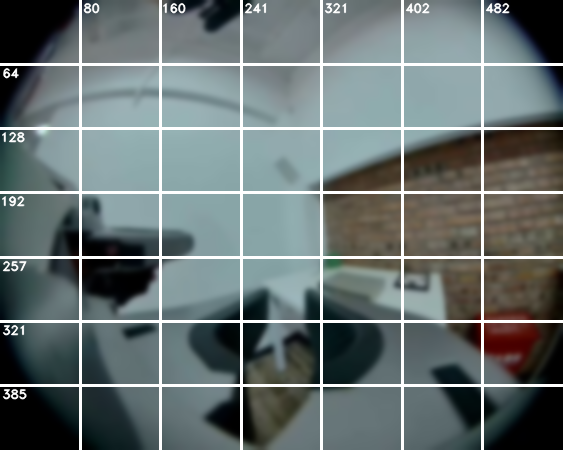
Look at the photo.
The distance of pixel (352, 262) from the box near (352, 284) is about 18.1 in.
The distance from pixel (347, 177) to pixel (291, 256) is 30.1 in.
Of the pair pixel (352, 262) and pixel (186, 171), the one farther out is pixel (352, 262).
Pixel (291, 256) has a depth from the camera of 42.1 in.
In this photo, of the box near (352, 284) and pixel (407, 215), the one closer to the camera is the box near (352, 284).
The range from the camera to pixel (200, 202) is 29.0 in.
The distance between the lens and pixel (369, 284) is 17.9 in.
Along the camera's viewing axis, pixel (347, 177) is 36.9 in out.
